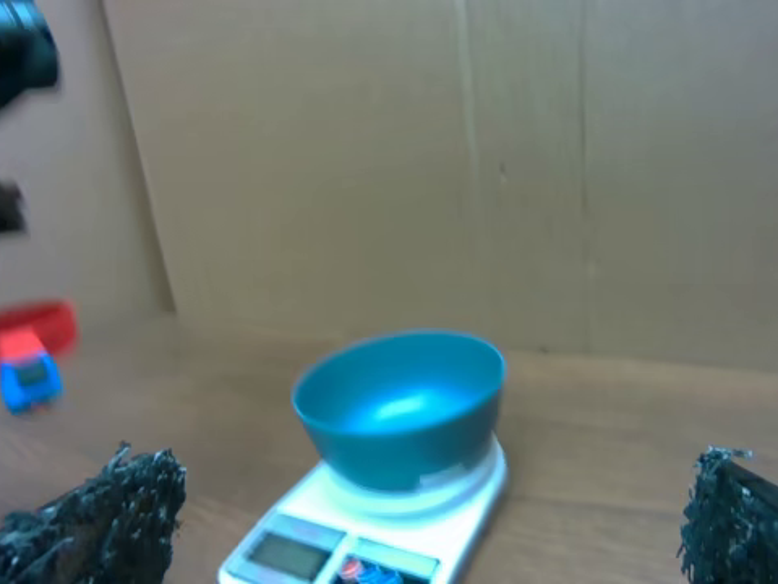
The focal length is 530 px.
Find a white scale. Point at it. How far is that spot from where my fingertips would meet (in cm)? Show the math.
Where the fingertips would meet: at (440, 483), depth ≈ 9.5 cm
White scale: at (342, 534), depth ≈ 37.0 cm
Ahead = object depth − fingertip depth = 37.0 − 9.5 = 27.5 cm
Right of the fingertips ≈ -6.9 cm
Down from the fingertips ≈ 13.8 cm
Total distance = √(ahead² + right² + down²) = √(27.5² + (-6.9)² + 13.8²) = 31.5 cm
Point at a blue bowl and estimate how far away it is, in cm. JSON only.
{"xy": [397, 399], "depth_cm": 48.7}
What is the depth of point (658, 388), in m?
0.55
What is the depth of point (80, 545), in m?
0.07
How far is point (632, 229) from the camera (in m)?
0.58
